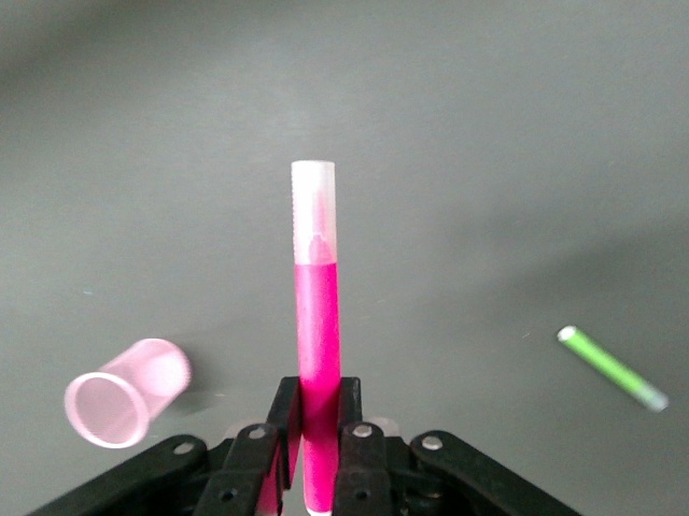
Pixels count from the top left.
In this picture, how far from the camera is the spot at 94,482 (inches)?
Seen from the camera, the spot at 94,482 lies at a depth of 3.9 in.
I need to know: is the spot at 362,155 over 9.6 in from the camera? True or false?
True
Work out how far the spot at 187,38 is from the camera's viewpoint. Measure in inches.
The image puts the spot at 187,38 at a depth of 16.7 in.
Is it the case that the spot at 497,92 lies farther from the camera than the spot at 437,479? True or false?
True
